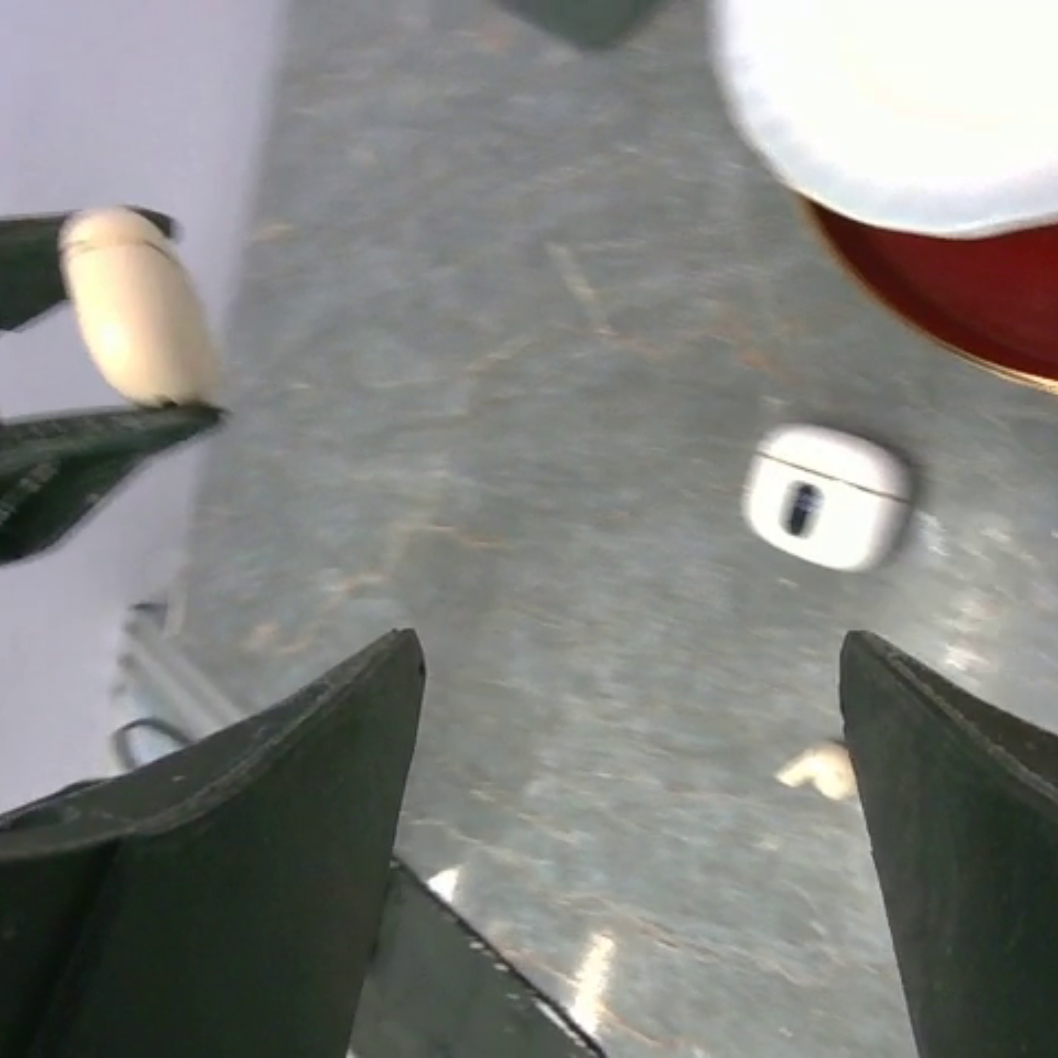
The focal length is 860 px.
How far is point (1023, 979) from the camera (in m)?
0.08
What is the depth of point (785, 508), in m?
0.30
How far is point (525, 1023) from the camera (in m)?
0.39
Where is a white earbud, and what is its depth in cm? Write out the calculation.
Position in the image: (139, 309)
Edges: (107, 211), (167, 402)
Size in pixels = √((167 - 107)² + (402 - 211)²) = 200 px
Physical size ≈ 4.5 cm
Distance = focal length × physical size / size in pixels = 860 × 4.5 / 200 = 19.4 cm
